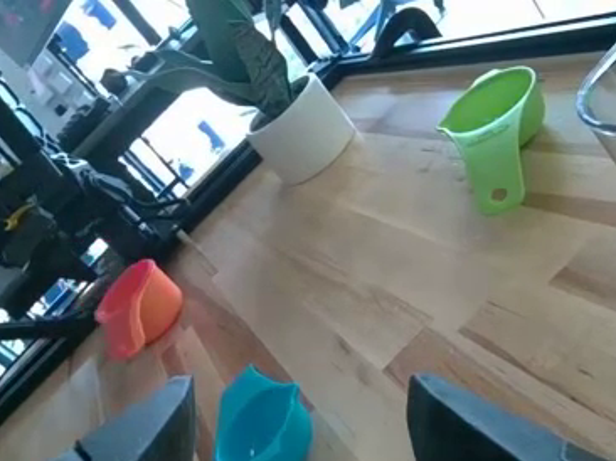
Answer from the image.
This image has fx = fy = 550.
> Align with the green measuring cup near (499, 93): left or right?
right
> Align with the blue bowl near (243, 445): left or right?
left
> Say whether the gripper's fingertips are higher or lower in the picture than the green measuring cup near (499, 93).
lower
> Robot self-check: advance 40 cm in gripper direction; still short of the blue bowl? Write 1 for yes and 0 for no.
0
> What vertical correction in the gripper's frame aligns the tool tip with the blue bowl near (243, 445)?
14.3 cm down
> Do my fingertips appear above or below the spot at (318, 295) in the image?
below
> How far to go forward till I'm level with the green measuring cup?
~31.9 cm
